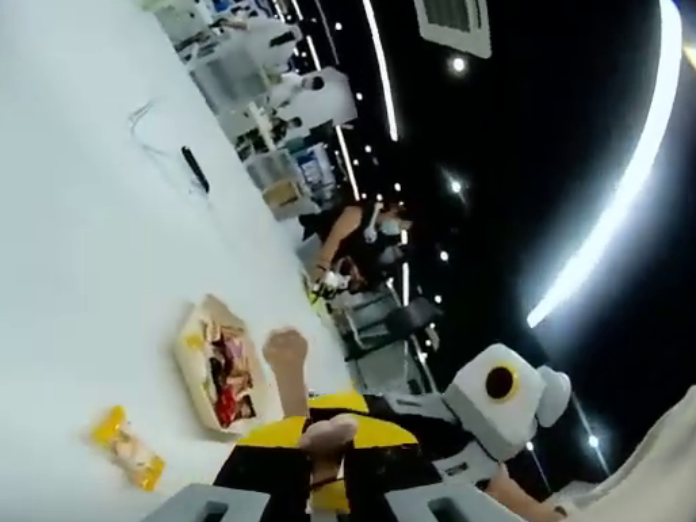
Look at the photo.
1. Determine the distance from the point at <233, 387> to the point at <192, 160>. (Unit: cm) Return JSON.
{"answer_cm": 46.1}
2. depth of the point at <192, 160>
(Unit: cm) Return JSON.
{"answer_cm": 52.2}
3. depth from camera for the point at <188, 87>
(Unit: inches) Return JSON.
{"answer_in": 26.3}
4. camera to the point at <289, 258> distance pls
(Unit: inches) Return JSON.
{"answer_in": 52.6}
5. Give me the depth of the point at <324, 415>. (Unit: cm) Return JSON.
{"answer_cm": 13.9}
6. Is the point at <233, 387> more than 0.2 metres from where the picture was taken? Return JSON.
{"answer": true}
